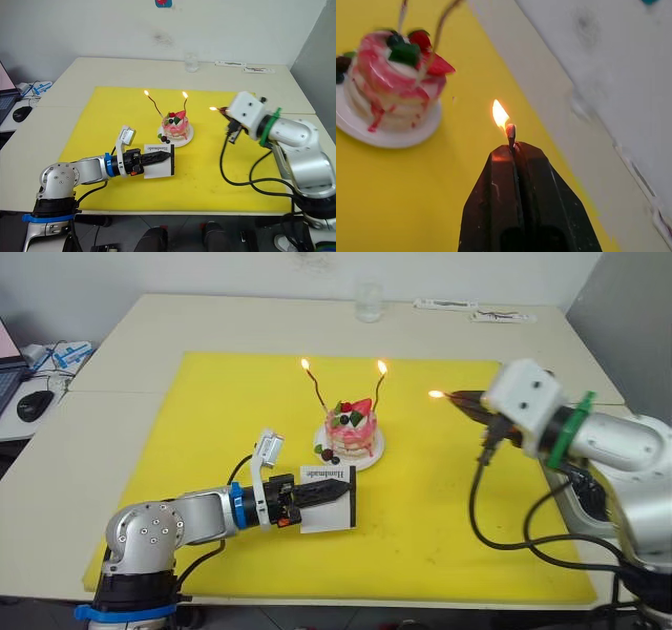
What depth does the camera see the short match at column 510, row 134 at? 0.102 m
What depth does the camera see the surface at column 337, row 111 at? 0.207 m
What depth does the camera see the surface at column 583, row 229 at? 0.063 m
